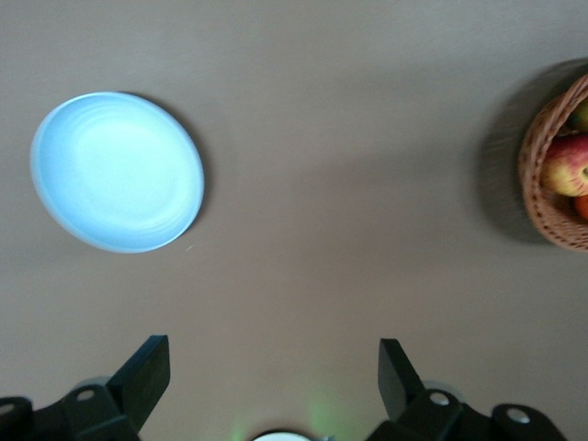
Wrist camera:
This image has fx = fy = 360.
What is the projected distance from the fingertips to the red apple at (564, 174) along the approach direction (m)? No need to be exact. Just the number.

0.25

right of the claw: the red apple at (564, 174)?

Yes

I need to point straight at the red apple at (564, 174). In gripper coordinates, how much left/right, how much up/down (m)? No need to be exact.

0.32 to the right, 0.10 up

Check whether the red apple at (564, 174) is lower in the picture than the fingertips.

No

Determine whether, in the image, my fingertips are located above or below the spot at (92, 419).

Above

